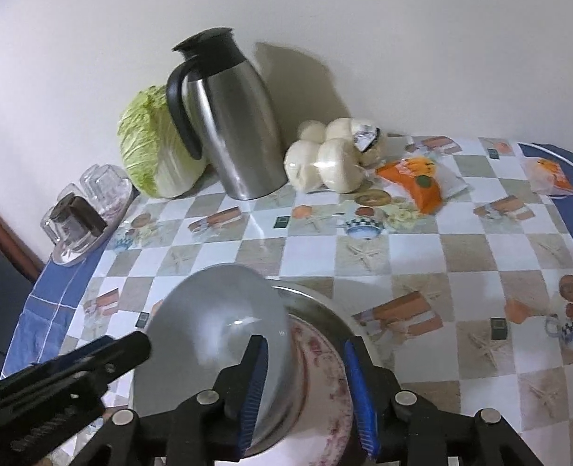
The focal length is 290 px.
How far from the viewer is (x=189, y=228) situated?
0.464m

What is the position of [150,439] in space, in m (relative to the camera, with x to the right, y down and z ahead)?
(-0.040, 0.056, 0.059)

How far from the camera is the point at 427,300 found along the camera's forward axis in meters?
0.275

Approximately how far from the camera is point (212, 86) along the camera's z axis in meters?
0.353

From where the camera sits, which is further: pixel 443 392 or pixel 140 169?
pixel 140 169

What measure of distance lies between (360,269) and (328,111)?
1.028 feet

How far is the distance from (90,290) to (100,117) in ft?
1.324

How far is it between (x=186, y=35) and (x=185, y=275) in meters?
0.421

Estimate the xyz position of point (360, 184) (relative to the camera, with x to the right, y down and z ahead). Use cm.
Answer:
(10.8, -7.3, 41.4)

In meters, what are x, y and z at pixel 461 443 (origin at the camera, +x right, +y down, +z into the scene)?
(0.049, 0.057, 0.053)

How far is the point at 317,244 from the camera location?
0.366m

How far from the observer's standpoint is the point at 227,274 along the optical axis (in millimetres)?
171

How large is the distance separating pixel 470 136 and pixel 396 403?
21.57 inches

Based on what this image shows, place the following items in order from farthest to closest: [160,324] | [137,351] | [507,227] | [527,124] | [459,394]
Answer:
[527,124] > [507,227] > [459,394] > [160,324] > [137,351]

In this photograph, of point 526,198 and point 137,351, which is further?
point 526,198

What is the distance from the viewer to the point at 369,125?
0.414 m

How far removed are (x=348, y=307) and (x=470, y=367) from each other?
0.146 m

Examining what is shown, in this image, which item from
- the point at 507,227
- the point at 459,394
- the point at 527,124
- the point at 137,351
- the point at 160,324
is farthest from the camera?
the point at 527,124

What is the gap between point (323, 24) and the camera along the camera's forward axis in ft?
1.225

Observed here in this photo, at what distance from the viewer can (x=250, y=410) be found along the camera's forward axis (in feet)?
0.247

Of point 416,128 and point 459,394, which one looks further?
point 416,128

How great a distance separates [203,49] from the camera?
1.039ft

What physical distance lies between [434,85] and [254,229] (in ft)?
1.294
